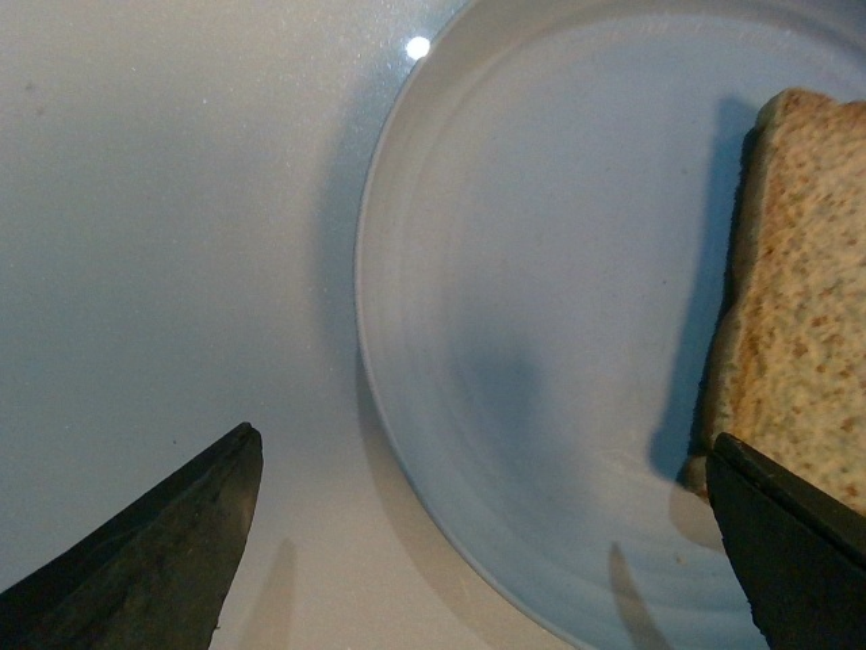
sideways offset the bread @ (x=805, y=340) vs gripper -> Right 8.2 cm
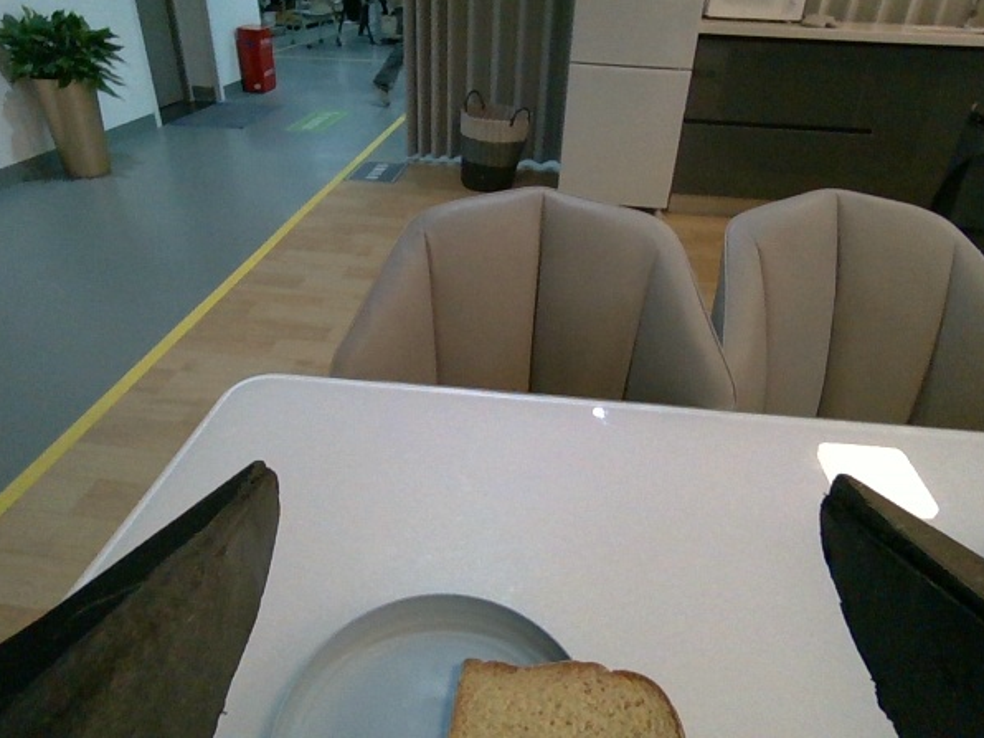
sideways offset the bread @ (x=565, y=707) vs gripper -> Right 3.9 cm
